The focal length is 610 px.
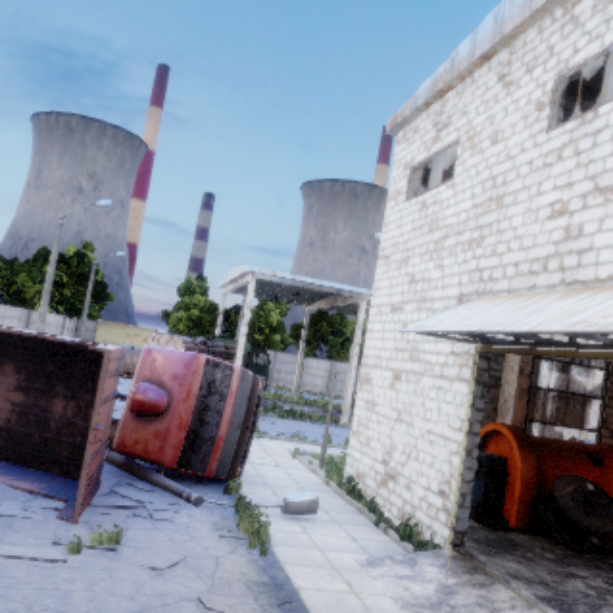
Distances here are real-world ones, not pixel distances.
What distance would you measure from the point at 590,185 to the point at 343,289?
2693 centimetres

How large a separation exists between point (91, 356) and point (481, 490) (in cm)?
978

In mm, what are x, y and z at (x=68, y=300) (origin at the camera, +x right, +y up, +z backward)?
(-20933, 510, -53251)

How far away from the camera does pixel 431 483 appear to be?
13.3 metres

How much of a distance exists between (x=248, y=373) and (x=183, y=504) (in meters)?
4.03

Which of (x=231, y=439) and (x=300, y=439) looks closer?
(x=231, y=439)

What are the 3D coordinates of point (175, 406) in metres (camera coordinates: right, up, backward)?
(-3.16, -2.40, -14.73)

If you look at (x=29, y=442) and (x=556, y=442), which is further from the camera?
(x=556, y=442)

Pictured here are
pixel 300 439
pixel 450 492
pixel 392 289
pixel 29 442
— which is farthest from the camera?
pixel 300 439

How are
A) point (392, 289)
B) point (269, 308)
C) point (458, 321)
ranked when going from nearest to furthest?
point (458, 321)
point (392, 289)
point (269, 308)

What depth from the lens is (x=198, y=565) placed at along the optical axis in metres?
9.90

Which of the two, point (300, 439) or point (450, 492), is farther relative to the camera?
point (300, 439)

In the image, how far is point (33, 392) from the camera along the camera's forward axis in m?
13.8

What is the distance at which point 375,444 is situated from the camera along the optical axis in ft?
54.5

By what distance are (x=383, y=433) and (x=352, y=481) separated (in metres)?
2.02

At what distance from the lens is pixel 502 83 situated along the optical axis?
44.3 ft

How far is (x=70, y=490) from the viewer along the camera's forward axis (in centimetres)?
1239

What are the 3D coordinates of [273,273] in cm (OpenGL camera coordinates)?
(-194, 191, -3572)

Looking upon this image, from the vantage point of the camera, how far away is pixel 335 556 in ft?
38.2

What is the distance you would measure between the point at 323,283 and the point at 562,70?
2552 centimetres

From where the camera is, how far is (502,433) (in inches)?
629

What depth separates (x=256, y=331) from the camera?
65.3 meters

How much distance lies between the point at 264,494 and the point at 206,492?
5.25ft
